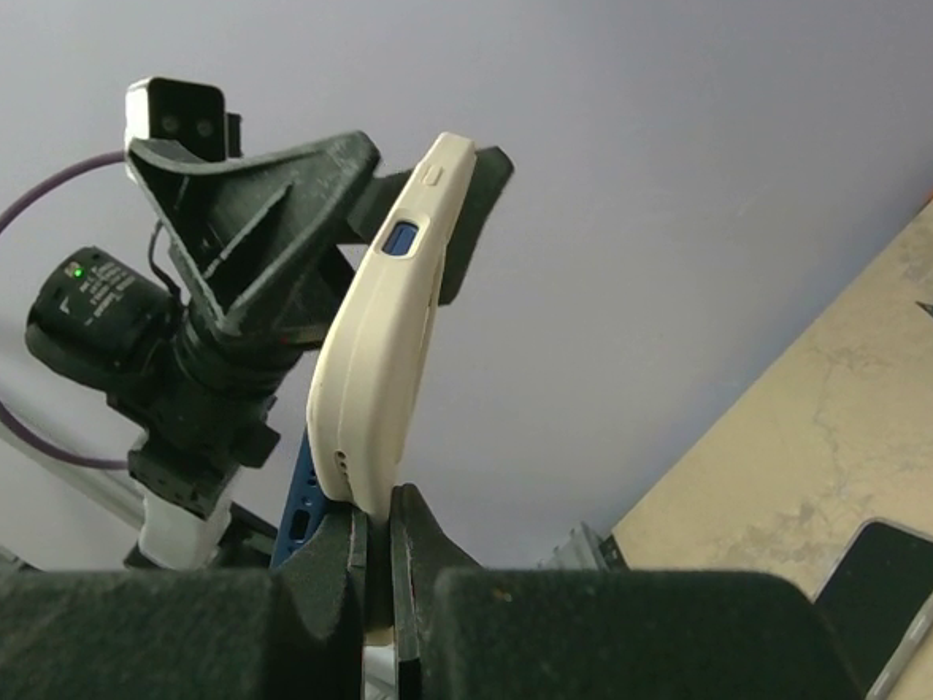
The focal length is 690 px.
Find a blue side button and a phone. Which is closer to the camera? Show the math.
Blue side button: pixel (400, 240), depth: about 13.4 cm
Phone: pixel (886, 592), depth: about 44.6 cm
Depths: 13.4 < 44.6
Closer: blue side button
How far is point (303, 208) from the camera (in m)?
0.234
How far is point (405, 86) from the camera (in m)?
0.681
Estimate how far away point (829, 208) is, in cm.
69.2
